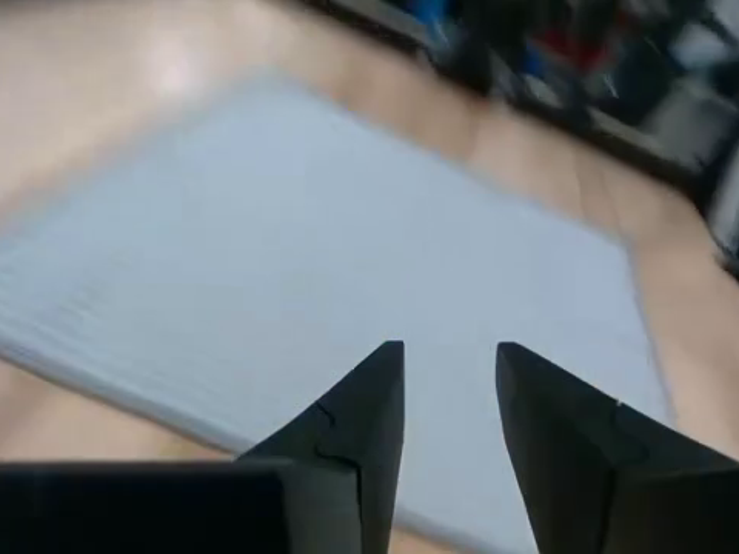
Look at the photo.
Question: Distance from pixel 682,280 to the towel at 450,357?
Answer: 0.33 m.

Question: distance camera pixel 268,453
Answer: 0.06 m.

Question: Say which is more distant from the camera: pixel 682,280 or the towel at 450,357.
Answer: Pixel 682,280.

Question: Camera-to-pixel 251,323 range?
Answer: 0.25 m.

